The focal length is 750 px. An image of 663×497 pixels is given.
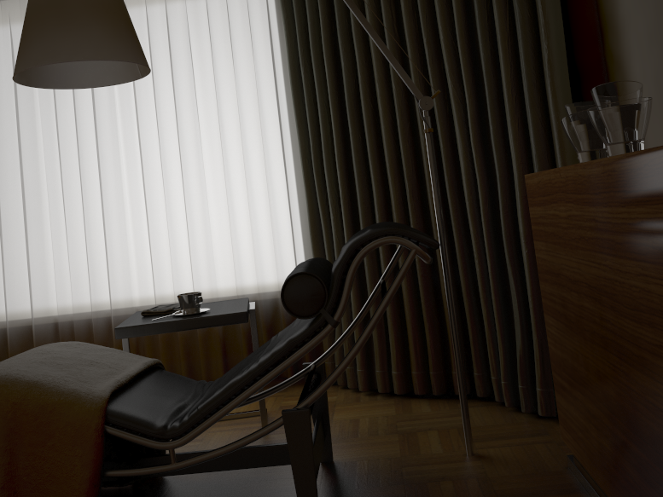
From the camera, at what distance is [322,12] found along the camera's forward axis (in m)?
3.51

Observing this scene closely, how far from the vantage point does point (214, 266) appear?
3931mm

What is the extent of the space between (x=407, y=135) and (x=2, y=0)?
2.38 m

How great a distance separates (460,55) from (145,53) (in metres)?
1.79

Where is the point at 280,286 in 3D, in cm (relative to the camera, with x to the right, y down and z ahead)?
(-26, 19, 390)

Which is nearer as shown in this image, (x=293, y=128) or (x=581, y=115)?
(x=581, y=115)

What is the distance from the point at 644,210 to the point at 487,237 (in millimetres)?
1650

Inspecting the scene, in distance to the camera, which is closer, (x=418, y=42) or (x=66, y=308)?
(x=418, y=42)

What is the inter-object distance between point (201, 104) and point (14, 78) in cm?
154

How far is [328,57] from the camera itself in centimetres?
352

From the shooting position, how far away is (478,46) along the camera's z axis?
302 centimetres

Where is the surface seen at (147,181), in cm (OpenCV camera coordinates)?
(-97, -35, 392)

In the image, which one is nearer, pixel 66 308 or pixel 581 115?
pixel 581 115

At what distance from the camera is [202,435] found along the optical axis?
127 inches

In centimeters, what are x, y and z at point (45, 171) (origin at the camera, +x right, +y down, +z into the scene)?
(-153, -41, 397)

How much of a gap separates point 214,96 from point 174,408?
2.05 m

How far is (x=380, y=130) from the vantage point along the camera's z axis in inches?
135

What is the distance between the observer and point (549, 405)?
2864 mm

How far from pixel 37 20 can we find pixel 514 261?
1908mm

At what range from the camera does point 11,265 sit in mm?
3992

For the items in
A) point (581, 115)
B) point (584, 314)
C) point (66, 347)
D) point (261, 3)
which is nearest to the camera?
point (584, 314)

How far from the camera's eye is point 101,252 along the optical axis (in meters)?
3.99

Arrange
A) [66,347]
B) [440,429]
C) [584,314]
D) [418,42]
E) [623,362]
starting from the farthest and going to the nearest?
[418,42]
[440,429]
[66,347]
[584,314]
[623,362]
